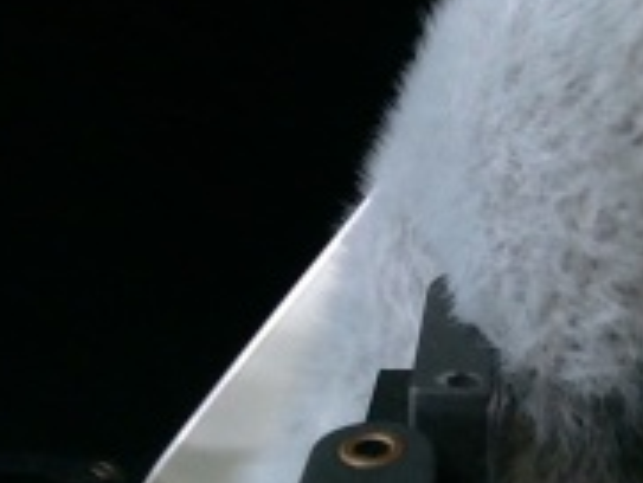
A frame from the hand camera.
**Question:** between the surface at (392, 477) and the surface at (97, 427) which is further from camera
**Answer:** the surface at (97, 427)

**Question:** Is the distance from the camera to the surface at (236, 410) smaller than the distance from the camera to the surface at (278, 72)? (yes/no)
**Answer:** yes

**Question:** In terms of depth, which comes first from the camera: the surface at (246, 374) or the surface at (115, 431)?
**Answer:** the surface at (246, 374)

